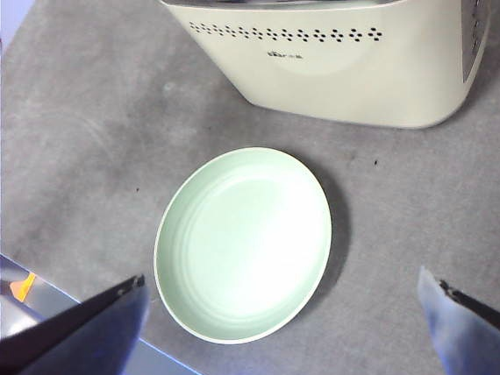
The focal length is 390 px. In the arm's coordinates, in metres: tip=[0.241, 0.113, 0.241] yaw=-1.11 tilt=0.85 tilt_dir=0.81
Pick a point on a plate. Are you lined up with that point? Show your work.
Plate: at (244, 244)
Where the gripper would land, going straight down: (385, 345)
Gap right in the picture ≈ -0.134 m
Gap up in the picture ≈ 0.102 m
Picture right, in the arm's axes = (cos(yaw), sin(yaw)) = (cos(-1.11), sin(-1.11)) = (0.445, -0.896)
Picture up, in the arm's axes = (-sin(yaw), cos(yaw)) = (0.896, 0.445)
Move = gap right × picture right + gap up × picture up = -0.134 × (0.445, -0.896) + 0.102 × (0.896, 0.445) = (0.032, 0.165) m
Goal = tip + move = (0.241, 0.113) + (0.032, 0.165) = (0.273, 0.278) m
Length of the move = √(0.032² + 0.165²) = 0.168 m
Lined up (within 0.02 m)? 0.168 ≥ 0.02, so no
